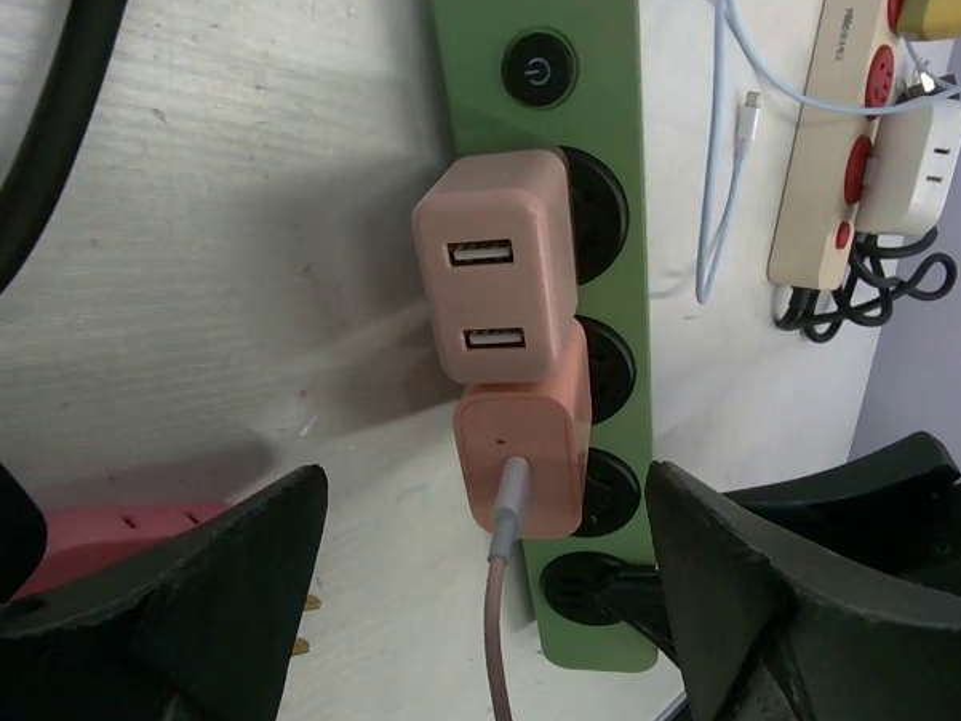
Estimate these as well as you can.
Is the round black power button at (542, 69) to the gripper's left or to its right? right
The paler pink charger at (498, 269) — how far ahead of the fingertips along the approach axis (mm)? 14
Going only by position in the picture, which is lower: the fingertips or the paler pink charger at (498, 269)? the fingertips
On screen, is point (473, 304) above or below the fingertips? above
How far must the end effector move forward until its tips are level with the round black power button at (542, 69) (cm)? 6.3
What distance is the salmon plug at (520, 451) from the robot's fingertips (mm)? 14
